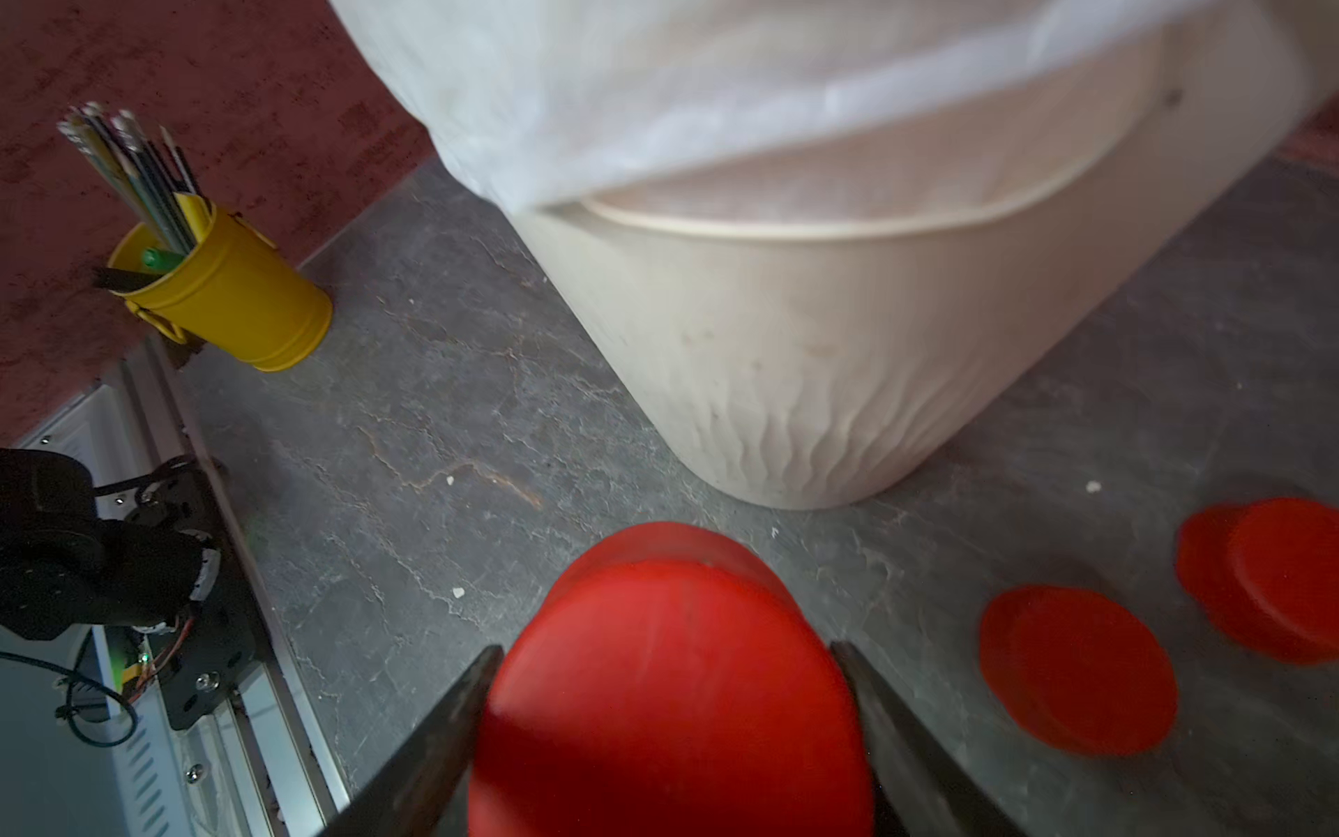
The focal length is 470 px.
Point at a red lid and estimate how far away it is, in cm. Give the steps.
Pixel: (667, 637)
Opposite edges: (495, 679), (844, 679)
Span in the image = 844 - 495 = 349 px
True span ~ 5.8 cm
Depth = focal length * true span / span in the image = 470 * 5.8 / 349 = 7.8 cm
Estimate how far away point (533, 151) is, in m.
0.070
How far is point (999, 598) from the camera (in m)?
0.255
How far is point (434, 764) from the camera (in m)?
0.069
